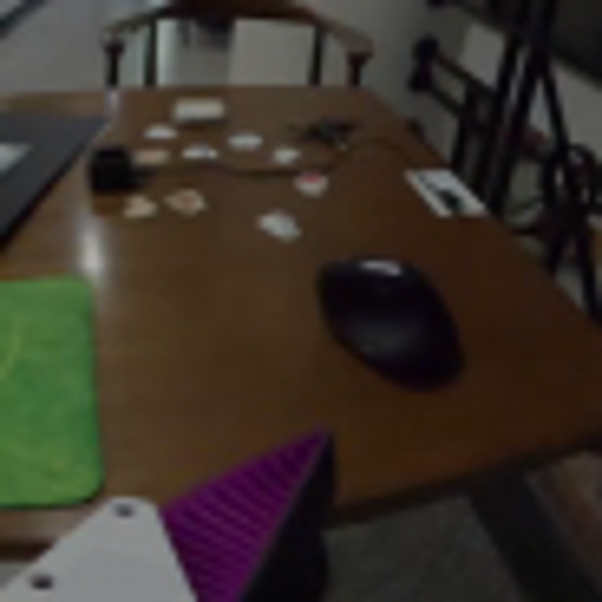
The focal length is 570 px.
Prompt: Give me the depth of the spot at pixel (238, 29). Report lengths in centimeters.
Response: Roughly 173.1 cm from the viewpoint.

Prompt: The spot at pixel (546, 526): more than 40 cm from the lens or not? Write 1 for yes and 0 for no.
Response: 1

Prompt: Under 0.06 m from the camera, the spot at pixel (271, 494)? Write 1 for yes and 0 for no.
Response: 0

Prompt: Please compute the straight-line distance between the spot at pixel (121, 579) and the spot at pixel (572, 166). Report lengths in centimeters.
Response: I'd say 108.5 cm.

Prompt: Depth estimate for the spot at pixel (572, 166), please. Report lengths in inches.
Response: That's 38.5 in.

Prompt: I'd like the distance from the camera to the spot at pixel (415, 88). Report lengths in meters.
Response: Roughly 1.589 m from the viewpoint.

